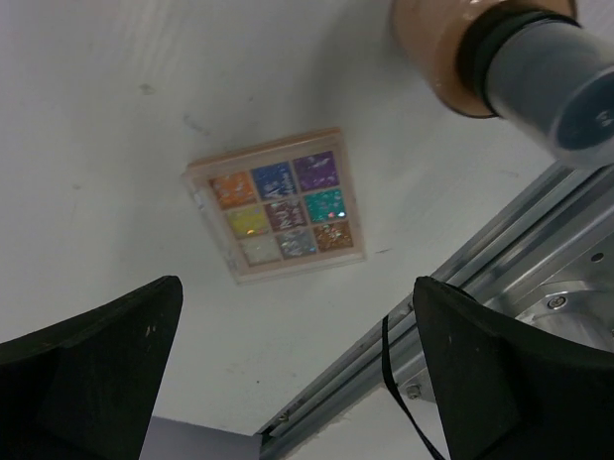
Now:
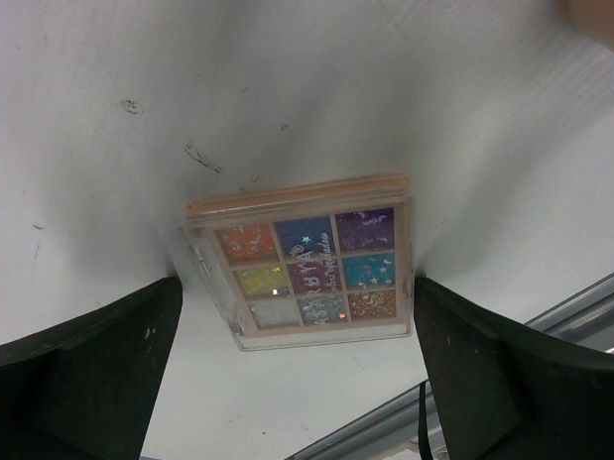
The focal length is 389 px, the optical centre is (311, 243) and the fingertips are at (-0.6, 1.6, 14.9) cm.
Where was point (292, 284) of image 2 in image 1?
[270, 222]
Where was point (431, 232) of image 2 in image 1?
[364, 169]
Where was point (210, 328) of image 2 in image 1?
[213, 269]
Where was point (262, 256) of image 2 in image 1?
[245, 200]
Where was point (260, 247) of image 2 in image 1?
[242, 192]
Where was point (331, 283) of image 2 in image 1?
[299, 219]
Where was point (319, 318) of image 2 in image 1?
[295, 252]
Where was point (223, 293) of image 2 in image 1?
[219, 235]
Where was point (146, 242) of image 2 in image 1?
[158, 194]
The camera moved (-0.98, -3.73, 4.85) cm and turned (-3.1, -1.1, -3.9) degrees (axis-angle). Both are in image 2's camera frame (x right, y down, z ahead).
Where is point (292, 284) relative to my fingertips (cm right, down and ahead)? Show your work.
Same point in image 1: (270, 222)
Lens distortion: small
With the camera's turn undone = (270, 222) rotated by (3.1, 1.1, 3.9) degrees = (280, 198)
Shift in y = 198 − 284 = -86 px
Pixels from centre = 198 − 243 = -45 px
Depth = (focal length × move down − pixels from centre × move ahead) / shift = (389 × (-3.73) − (-45) × 4.85) / (-86) = (-1450.97 − (-218.25)) / (-86) = -1232.72 / (-86) = 14.3 cm
Right of the camera = (x − centre x) × depth / focal length = (292 − 311) × 14.3 / 389 = -0.7 cm
Down from the camera = (y − centre y) × depth / focal length = (284 − 243) × 14.3 / 389 = 1.5 cm
Offset = (right, down, depth) − fingertips = (-0.7, 1.5, 14.3) − (-0.6, 1.6, 14.9) = (-0.1, -0.1, -0.6) cm
Between the fingers? yes
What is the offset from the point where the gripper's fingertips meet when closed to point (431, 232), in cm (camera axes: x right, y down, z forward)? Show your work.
Same point in image 1: (364, 169)
Lens distortion: small
With the camera's turn undone = (364, 169) rotated by (3.1, 1.1, 3.9) degrees = (378, 151)
Shift in y = 151 − 232 = -81 px
Pixels from centre = 151 − 243 = -92 px
Depth = (focal length × move down − pixels from centre × move ahead) / shift = (389 × (-3.73) − (-92) × 4.85) / (-81) = (-1450.97 − (-446.2)) / (-81) = -1004.77 / (-81) = 12.4 cm
Right of the camera = (x − centre x) × depth / focal length = (431 − 311) × 12.4 / 389 = 3.8 cm
Down from the camera = (y − centre y) × depth / focal length = (232 − 243) × 12.4 / 389 = -0.4 cm
Offset = (right, down, depth) − fingertips = (3.8, -0.4, 12.4) − (-0.6, 1.6, 14.9) = (4.4, -2.0, -2.5) cm
Between the fingers? no
